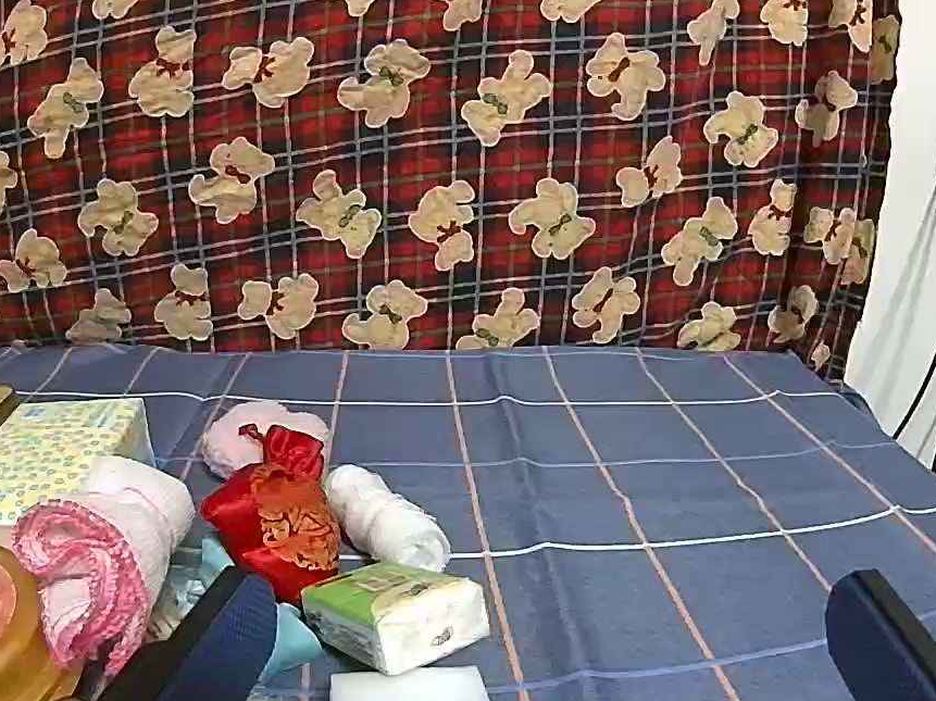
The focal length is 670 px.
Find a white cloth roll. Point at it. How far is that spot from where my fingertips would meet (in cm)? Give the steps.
Where the fingertips would meet: at (555, 565), depth ≈ 12.9 cm
White cloth roll: at (390, 520), depth ≈ 31.1 cm
Forward = object depth - fingertip depth = 31.1 - 12.9 = 18.2 cm
Right of the fingertips ≈ -7.7 cm
Down from the fingertips ≈ 3.0 cm
Total distance = sqrt(forward^2 + right^2 + down^2) = sqrt(18.2^2 + (-7.7)^2 + 3.0^2) = 20.0 cm
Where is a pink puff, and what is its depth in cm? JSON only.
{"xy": [228, 445], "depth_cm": 35.7}
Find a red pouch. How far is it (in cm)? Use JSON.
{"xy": [276, 520], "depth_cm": 27.1}
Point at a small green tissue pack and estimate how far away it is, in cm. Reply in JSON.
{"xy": [396, 617], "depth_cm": 22.7}
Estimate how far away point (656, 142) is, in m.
0.560
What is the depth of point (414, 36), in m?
0.481
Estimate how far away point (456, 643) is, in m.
0.241
